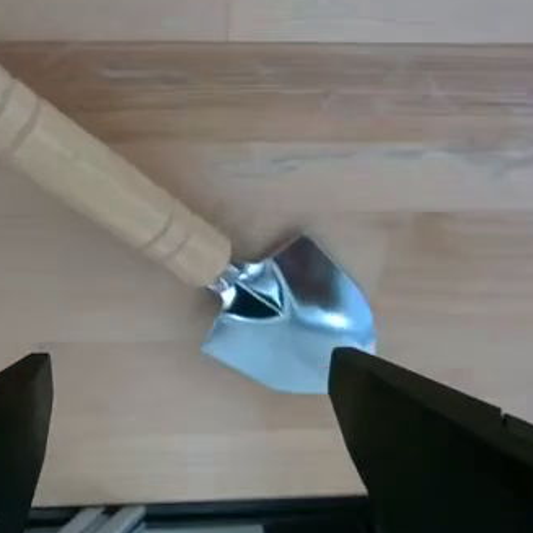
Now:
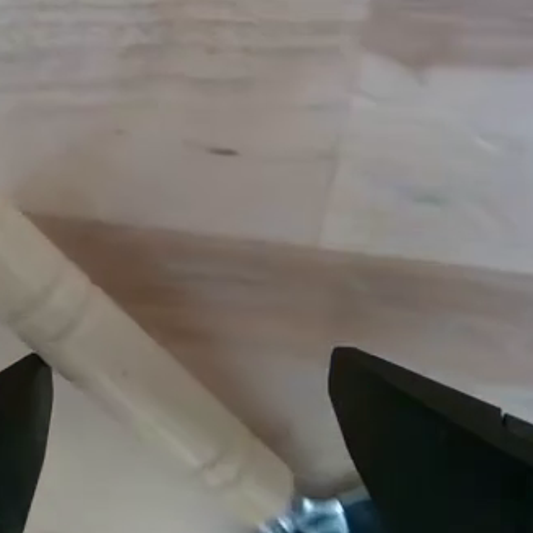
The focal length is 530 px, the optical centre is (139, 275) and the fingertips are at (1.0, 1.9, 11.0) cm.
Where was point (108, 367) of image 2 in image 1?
[59, 165]
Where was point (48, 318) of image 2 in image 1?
[3, 131]
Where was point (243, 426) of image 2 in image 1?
[183, 205]
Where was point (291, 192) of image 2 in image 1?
out of view
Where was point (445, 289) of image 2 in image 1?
[330, 64]
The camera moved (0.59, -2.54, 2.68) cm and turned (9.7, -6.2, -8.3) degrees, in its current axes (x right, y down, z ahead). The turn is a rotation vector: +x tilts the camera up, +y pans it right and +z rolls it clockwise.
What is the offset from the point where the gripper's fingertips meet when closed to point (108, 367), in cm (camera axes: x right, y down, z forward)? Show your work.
Same point in image 1: (59, 165)
Lens distortion: small
Without the rotation = (59, 165) rotated by (-9.7, 6.2, 8.3) degrees = (128, 251)
Shift in y = 251 - 367 = -116 px
Pixels from centre = 251 - 275 = -24 px
Depth = (focal length × move down - pixels from centre × move ahead) / shift = (530 × (-2.54) - (-24) × 2.68) / (-116) = (-1346.2 - (-64.32)) / (-116) = -1281.88 / (-116) = 11.1 cm
Right of the camera = (x - centre x) × depth / focal length = (108 - 139) × 11.1 / 530 = -0.6 cm
Down from the camera = (y - centre y) × depth / focal length = (367 - 275) × 11.1 / 530 = 1.9 cm
Offset = (right, down, depth) - fingertips = (-0.6, 1.9, 11.1) - (1.0, 1.9, 11.0) = (-1.6, 0.0, 0.1) cm
Between the fingers? yes
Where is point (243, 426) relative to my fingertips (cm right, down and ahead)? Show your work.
Same point in image 1: (183, 205)
Lens distortion: small
Without the rotation = (183, 205) rotated by (-9.7, 6.2, 8.3) degrees = (244, 306)
Shift in y = 306 - 426 = -120 px
Pixels from centre = 306 - 275 = 31 px
Depth = (focal length × move down - pixels from centre × move ahead) / shift = (530 × (-2.54) - 31 × 2.68) / (-120) = (-1346.2 - 83.08) / (-120) = -1429.28 / (-120) = 11.9 cm
Right of the camera = (x - centre x) × depth / focal length = (243 - 139) × 11.9 / 530 = 2.3 cm
Down from the camera = (y - centre y) × depth / focal length = (426 - 275) × 11.9 / 530 = 3.4 cm
Offset = (right, down, depth) - fingertips = (2.3, 3.4, 11.9) - (1.0, 1.9, 11.0) = (1.3, 1.5, 0.9) cm
Between the fingers? maybe
